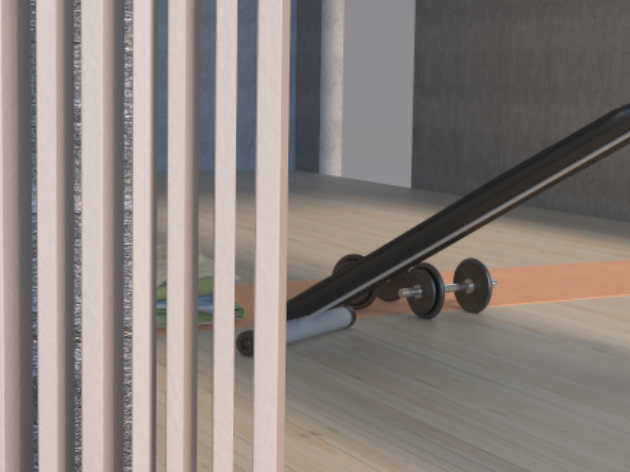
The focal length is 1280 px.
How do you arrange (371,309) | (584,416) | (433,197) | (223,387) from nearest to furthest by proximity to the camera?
(223,387)
(584,416)
(371,309)
(433,197)

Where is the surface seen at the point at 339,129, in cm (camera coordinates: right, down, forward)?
(20, -85, 1024)

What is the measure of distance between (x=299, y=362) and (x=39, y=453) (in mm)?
2490

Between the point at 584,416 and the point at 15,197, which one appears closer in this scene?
the point at 15,197

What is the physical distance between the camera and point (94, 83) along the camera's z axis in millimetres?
803

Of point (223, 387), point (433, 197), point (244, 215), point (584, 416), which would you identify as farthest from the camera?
point (433, 197)

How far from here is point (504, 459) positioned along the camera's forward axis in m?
2.44

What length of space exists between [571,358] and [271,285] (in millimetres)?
2603

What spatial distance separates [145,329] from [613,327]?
313cm

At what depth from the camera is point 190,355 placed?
876 millimetres

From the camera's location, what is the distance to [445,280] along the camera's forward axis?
15.4 feet

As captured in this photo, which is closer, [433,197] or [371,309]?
[371,309]

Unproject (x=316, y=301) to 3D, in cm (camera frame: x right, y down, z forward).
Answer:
(1, 17, 333)

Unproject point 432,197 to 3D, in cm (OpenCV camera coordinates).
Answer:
(75, -25, 818)

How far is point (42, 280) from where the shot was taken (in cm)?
80

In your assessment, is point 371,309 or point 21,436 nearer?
point 21,436

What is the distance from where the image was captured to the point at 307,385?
3.05m

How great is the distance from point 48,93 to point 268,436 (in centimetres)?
27

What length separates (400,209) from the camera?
738cm

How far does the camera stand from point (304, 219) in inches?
266

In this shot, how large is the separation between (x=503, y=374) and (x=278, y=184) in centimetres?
239

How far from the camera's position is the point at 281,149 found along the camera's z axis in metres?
0.87

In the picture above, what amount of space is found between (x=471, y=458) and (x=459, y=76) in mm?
6057
